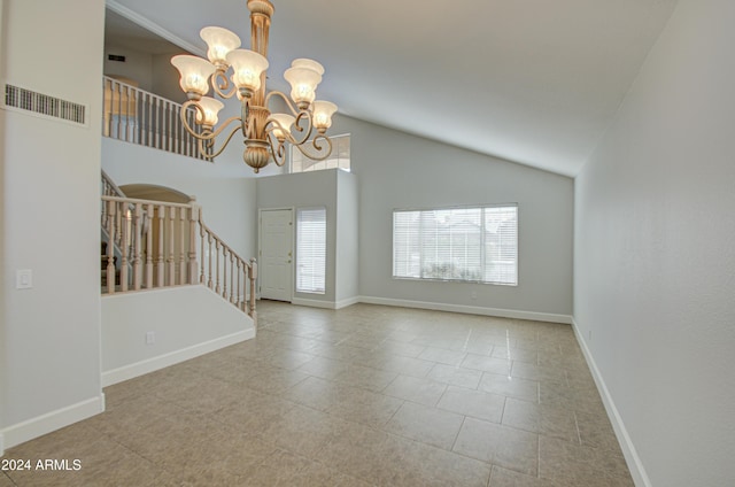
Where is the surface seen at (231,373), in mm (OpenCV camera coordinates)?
(-1436, 1375, 3520)

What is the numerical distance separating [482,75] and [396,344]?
336 centimetres

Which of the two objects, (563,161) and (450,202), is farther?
(450,202)

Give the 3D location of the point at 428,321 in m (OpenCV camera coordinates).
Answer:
(1.07, 1.35, 5.82)

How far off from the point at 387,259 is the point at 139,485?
18.5ft

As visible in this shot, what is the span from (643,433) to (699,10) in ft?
6.88

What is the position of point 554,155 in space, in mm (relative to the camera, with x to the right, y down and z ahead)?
(2515, -1184, 4496)

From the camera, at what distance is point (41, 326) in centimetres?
244

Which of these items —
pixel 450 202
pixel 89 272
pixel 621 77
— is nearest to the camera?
pixel 621 77

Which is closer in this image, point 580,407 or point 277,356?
point 580,407

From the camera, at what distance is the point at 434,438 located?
2398 mm

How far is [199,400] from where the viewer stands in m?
2.94

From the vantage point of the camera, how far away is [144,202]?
11.6 feet

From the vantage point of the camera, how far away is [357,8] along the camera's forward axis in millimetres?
2355

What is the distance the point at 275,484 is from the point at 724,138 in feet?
8.58

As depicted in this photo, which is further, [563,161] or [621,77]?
[563,161]

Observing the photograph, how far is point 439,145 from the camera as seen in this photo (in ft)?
21.7

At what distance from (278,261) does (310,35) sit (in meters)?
5.16

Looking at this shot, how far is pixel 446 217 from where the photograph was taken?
6.62 metres

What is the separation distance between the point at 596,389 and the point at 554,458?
1383 millimetres

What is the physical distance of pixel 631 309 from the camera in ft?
7.19

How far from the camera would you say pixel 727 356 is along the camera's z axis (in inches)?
43.4

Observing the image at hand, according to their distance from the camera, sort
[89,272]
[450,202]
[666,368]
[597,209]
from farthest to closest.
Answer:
[450,202], [597,209], [89,272], [666,368]
